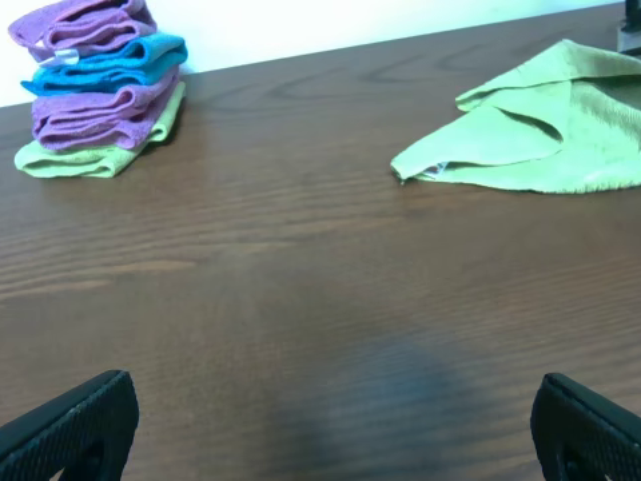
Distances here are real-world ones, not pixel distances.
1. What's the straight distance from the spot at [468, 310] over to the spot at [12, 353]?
roughly 29.1 centimeters
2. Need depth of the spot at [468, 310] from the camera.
roughly 26.9 centimeters
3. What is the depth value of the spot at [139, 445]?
roughly 23.0 centimeters
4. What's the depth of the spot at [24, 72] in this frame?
roughly 54.5 centimeters
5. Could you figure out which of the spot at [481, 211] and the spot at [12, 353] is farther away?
the spot at [481, 211]
